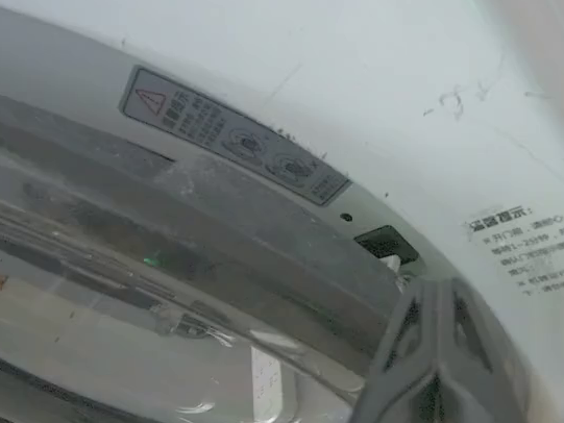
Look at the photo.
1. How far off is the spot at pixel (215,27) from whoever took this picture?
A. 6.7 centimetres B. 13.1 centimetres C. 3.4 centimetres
B. 13.1 centimetres
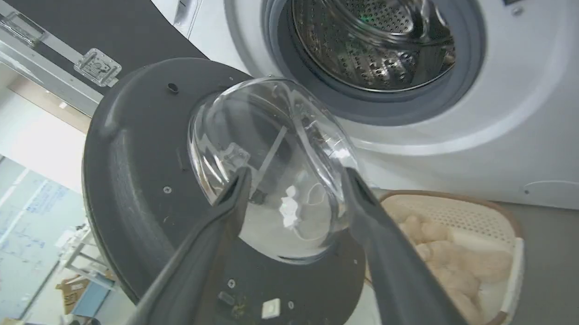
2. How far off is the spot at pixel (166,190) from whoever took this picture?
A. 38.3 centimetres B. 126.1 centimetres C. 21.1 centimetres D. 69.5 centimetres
C. 21.1 centimetres
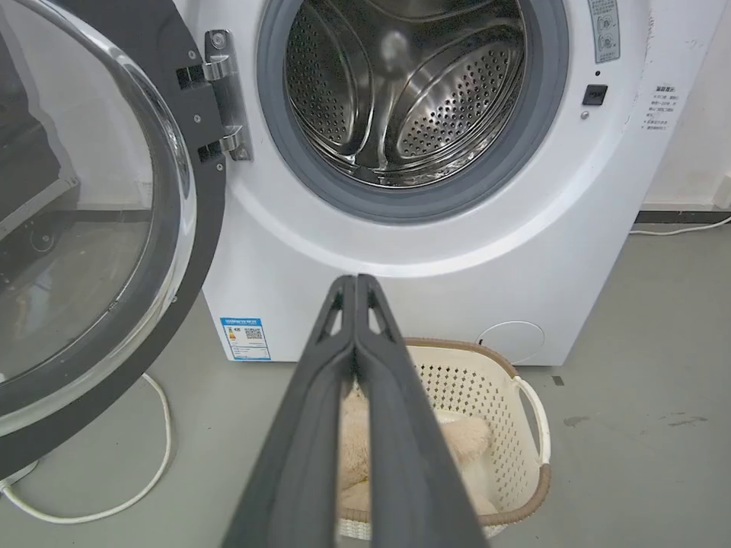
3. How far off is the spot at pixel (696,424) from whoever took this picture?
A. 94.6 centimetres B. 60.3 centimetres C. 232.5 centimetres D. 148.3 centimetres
B. 60.3 centimetres
